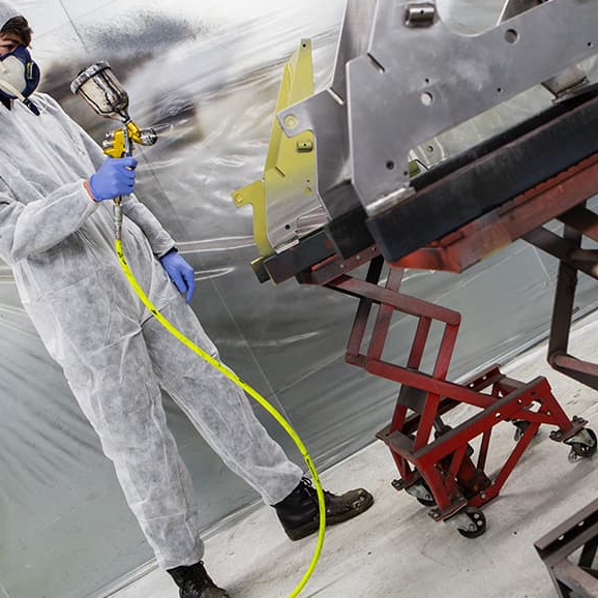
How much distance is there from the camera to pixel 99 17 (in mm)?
2684

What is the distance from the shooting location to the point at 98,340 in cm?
222

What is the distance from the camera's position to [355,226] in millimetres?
1437

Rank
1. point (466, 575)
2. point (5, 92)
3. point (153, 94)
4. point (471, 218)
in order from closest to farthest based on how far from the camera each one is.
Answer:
point (471, 218) < point (466, 575) < point (5, 92) < point (153, 94)

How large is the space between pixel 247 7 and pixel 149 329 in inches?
49.2

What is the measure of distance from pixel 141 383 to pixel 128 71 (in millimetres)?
1131

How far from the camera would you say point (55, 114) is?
7.86 feet

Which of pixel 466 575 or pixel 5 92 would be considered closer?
pixel 466 575

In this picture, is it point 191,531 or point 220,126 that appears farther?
point 220,126

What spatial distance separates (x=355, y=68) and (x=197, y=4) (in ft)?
5.71

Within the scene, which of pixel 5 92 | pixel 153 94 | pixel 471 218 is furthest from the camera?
pixel 153 94

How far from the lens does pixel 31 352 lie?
2782 millimetres

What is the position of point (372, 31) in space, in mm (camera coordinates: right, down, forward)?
(119, -429, 1247)

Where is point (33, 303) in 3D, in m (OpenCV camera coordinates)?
(-0.75, 0.01, 2.24)

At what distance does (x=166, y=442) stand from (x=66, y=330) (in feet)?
1.43

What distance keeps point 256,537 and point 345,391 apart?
0.63 meters

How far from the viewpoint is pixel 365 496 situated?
251cm

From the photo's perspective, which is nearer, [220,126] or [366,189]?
[366,189]

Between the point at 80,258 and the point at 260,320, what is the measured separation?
0.87 metres

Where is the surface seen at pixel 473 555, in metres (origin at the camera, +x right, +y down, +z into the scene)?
(0.42, 0.62, 1.95)

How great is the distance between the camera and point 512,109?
310cm

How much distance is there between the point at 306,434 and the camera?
3.02 m

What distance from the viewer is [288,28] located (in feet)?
9.32
